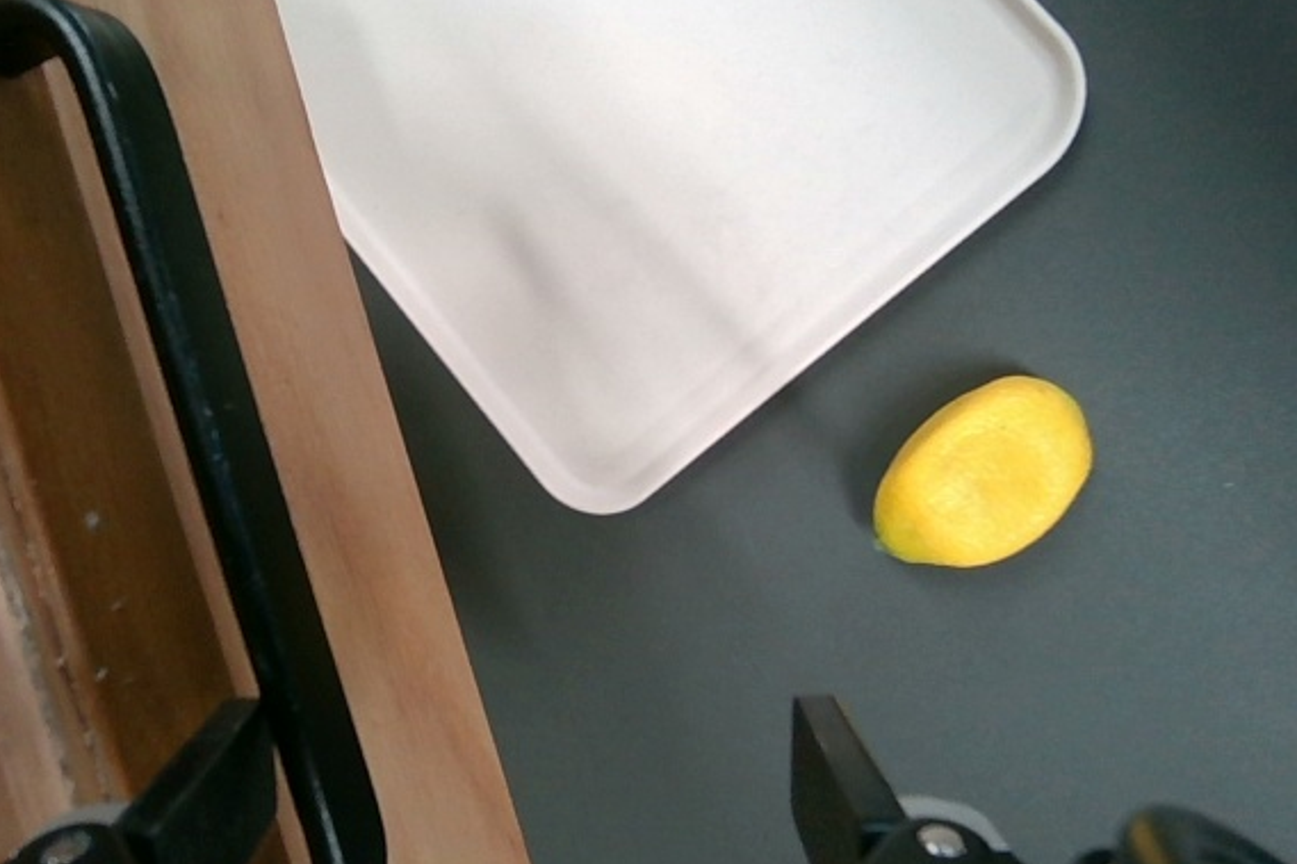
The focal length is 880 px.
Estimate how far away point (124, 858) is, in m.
0.098
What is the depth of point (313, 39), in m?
0.405
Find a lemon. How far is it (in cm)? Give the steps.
Position in the image: (988, 470)
Endpoints: (904, 559), (1068, 394)
Span in the image = sqrt((1068 - 904)^2 + (559 - 394)^2) = 233 px
Actual span: about 8.3 cm
Depth = focal length * actual span / span in the image = 880 * 8.3 / 233 = 31.3 cm
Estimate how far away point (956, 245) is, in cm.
33.1
